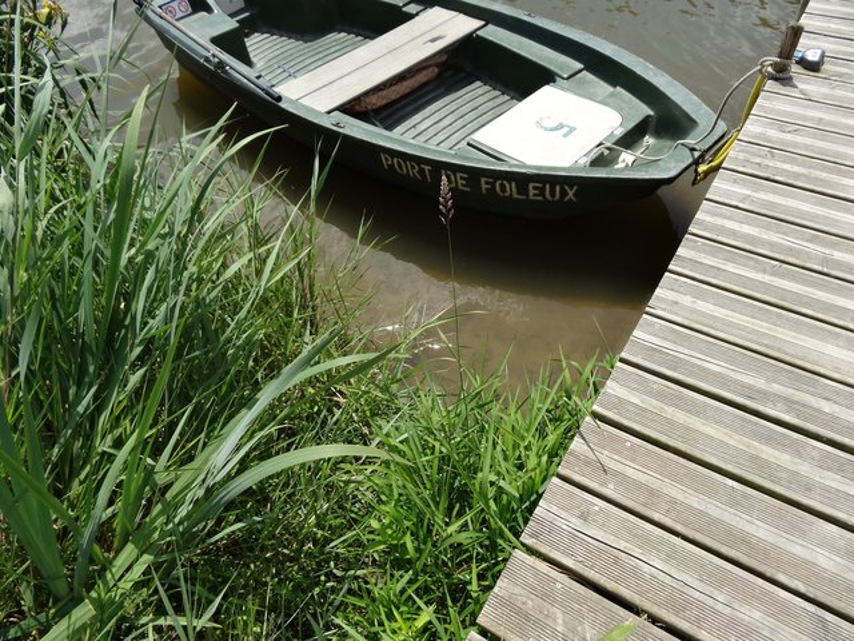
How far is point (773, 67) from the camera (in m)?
3.34
